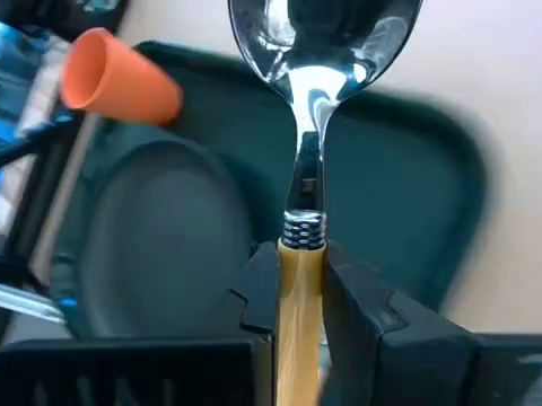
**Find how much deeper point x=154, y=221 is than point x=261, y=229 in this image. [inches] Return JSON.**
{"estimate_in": 3.5}

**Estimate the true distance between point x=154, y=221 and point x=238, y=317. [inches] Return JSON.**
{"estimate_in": 15.3}

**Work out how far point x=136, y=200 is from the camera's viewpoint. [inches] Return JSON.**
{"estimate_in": 17.8}

